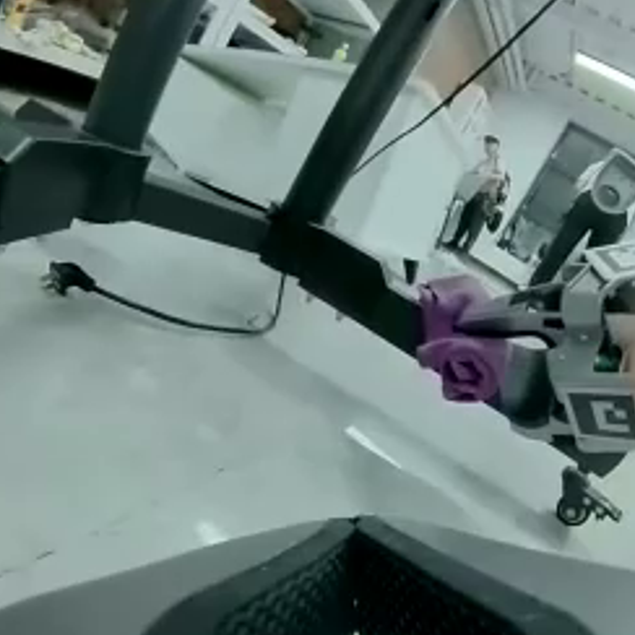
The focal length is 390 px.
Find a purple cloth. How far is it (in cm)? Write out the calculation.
Location: (469, 365)
Edge pixels: (425, 339), (503, 339)
Apparent size = 503 - 425 = 78 px
True size ≈ 6.6 cm
Distance = focal length · true size / apparent size = 390 · 6.6 / 78 = 33.0 cm
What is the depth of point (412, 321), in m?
0.39
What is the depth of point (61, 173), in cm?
22.0
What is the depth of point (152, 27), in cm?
22.3
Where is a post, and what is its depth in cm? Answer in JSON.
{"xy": [318, 180], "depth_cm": 37.9}
